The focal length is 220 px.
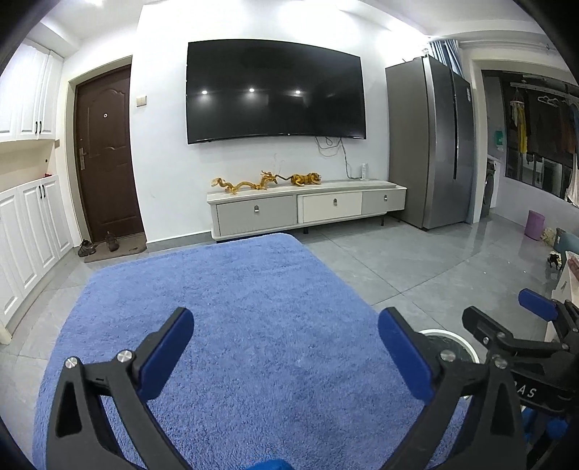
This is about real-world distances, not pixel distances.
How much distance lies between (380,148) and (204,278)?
223.4cm

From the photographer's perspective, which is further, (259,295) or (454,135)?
(454,135)

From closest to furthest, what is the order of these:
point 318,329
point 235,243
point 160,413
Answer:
point 160,413
point 318,329
point 235,243

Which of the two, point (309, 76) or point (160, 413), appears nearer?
point (160, 413)

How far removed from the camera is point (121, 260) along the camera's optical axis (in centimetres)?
153.1

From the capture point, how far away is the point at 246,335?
0.966ft

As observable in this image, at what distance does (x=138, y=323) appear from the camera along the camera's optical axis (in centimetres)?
30.2

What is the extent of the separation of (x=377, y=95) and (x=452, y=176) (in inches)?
44.28

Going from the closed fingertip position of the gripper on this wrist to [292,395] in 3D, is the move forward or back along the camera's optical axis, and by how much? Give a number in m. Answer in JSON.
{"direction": "forward", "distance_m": 0.073}

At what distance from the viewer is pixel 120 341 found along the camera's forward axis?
0.26m

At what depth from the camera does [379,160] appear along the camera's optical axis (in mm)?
2073

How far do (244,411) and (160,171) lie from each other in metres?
1.74

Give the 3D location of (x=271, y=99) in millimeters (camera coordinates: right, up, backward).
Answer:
(-110, 1113, -1461)

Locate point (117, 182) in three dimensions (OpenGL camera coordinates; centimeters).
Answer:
(-177.3, 64.0, -177.9)

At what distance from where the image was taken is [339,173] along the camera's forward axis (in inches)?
77.69

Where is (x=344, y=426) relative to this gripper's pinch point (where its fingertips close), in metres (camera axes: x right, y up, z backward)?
(0.059, -0.149, -0.031)

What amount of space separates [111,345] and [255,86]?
5.794 ft

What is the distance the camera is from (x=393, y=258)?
1.43 metres

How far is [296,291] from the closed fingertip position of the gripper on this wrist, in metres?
0.26

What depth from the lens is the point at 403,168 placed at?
1.94 meters

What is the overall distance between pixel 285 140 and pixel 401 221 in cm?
144.4

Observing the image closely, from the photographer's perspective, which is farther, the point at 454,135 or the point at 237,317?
the point at 454,135

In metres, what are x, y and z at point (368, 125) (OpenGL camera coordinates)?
(0.821, 1.173, -1.885)

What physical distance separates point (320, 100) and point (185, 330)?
1963 mm

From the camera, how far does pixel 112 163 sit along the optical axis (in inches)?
66.35

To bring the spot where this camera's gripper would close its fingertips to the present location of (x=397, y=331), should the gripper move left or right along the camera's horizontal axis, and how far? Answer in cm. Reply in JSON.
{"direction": "right", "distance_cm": 5.0}

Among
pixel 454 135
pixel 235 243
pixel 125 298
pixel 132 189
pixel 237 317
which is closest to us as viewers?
pixel 237 317
